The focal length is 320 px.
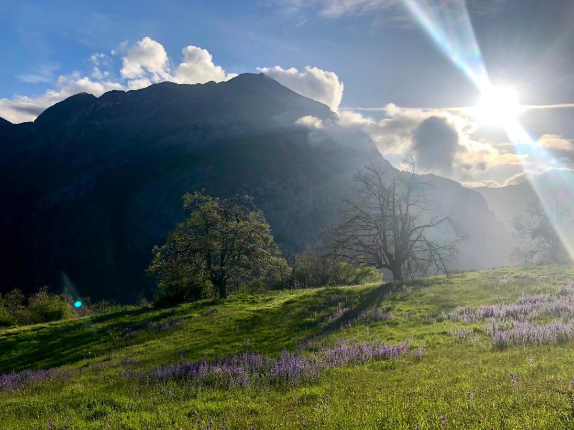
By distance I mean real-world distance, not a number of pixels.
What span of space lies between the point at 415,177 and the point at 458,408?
28175 millimetres

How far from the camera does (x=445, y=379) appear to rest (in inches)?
258

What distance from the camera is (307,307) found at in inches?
840

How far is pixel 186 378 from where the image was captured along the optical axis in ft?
30.8

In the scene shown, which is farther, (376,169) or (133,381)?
(376,169)

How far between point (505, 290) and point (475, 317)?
740cm

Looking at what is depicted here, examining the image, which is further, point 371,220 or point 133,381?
point 371,220

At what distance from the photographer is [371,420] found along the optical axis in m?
4.97

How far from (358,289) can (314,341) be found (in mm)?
13998

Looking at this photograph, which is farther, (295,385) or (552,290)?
(552,290)

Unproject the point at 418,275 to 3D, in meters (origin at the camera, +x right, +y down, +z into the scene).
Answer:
(16.51, 7.64, 40.47)

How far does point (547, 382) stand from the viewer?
5.50 m

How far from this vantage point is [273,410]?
614cm

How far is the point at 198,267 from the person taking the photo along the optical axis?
110 ft

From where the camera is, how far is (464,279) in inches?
969

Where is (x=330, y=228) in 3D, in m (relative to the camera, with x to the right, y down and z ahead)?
(4.09, 1.23, 30.20)

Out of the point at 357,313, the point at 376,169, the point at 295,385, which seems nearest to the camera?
the point at 295,385

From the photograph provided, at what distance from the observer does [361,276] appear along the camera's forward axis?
49906 mm

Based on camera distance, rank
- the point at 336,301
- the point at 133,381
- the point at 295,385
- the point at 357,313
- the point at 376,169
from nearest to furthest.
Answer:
the point at 295,385 < the point at 133,381 < the point at 357,313 < the point at 336,301 < the point at 376,169

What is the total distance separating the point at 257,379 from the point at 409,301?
13.9m

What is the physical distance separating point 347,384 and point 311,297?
1759 centimetres

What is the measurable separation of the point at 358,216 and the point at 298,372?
23.0 metres

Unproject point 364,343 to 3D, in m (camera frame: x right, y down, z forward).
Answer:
(2.65, 4.40, 11.02)
